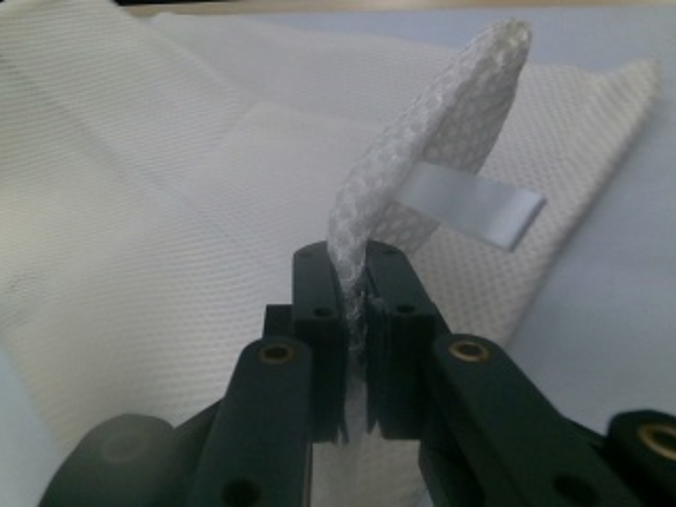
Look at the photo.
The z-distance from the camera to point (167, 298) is 196 mm.
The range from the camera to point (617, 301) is 158 mm.
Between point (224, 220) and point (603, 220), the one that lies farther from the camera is point (224, 220).
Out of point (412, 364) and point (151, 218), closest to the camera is point (412, 364).
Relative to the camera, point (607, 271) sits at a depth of 166 mm.
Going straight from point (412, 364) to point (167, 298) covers 146 mm.
